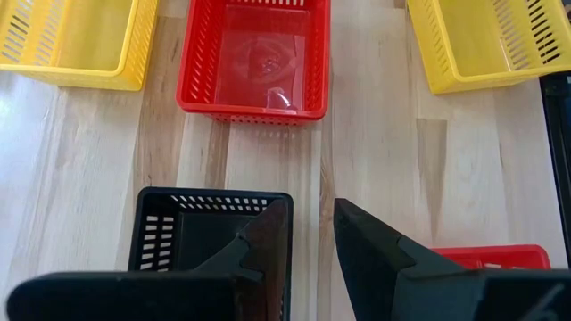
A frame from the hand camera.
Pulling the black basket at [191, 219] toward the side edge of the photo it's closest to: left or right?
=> left
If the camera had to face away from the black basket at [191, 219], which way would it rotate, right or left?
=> right
